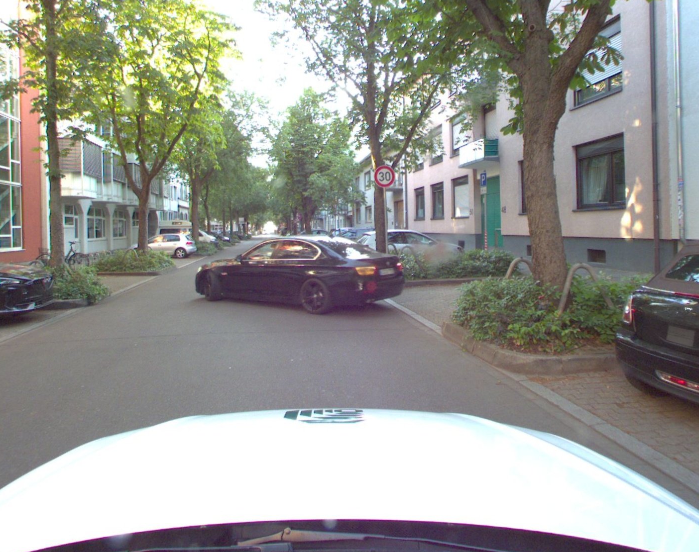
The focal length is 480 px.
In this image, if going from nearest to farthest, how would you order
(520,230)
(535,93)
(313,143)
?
(535,93) < (520,230) < (313,143)

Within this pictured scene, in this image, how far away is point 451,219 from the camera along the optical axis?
969 inches

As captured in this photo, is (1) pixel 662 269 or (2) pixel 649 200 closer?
(1) pixel 662 269

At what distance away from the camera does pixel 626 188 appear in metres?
12.6

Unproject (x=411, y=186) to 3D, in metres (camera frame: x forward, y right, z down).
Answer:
(30.86, 3.88, -5.76)

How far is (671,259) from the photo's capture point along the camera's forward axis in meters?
4.32

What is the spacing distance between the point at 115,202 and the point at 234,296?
22.7 meters

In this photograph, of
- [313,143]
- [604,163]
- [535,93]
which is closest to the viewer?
[535,93]

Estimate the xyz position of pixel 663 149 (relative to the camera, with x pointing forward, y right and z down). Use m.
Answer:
(11.40, 7.18, -2.92)

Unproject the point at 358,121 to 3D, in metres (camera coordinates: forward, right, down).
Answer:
(14.62, 0.22, -4.75)

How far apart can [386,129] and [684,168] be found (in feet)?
26.6

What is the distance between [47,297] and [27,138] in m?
16.0

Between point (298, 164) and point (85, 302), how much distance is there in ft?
108

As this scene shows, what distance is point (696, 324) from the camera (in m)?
3.75

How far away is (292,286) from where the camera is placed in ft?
30.1

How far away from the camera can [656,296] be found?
4060 mm

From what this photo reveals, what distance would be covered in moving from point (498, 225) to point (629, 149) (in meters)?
7.99

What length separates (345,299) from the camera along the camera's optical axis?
8.73 meters

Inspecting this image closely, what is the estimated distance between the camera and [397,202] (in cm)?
3595

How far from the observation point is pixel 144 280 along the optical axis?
1601cm

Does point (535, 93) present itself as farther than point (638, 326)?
Yes

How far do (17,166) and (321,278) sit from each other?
1866 cm

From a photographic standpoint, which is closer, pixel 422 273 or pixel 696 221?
pixel 696 221
